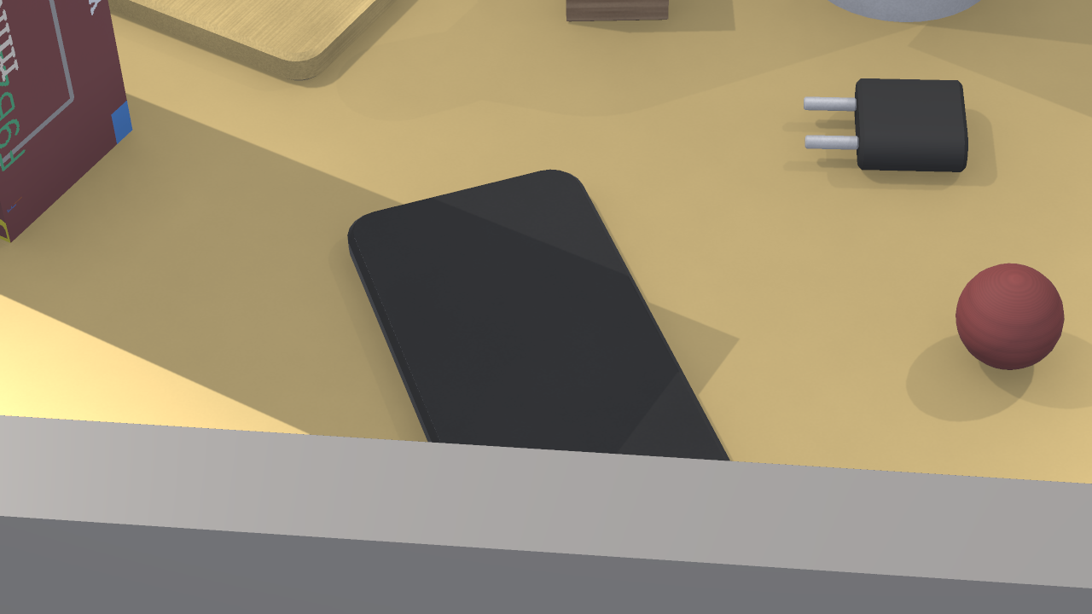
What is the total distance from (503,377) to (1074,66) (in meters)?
0.240

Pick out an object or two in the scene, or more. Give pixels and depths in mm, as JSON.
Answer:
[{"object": "ball", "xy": [1009, 316], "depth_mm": 668}]

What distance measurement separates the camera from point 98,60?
0.741 m

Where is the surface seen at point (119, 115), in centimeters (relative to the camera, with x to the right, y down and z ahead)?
(-13.9, -6.2, 76.3)

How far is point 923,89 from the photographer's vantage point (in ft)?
2.485

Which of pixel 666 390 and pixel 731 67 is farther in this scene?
pixel 731 67

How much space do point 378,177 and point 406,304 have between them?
0.068m

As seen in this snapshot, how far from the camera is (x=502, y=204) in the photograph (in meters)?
0.733

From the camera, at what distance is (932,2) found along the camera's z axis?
2.627ft

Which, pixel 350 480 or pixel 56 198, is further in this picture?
pixel 56 198

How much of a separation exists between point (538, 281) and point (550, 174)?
0.049 meters

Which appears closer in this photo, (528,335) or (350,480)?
(350,480)

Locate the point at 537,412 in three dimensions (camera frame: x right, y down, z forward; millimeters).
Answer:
(-3, 30, 671)

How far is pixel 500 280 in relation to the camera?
2.325 ft

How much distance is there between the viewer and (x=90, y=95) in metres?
0.744

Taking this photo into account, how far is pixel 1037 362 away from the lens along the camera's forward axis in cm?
69.2

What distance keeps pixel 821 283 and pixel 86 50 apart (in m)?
0.241

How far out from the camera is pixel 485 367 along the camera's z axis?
0.683m
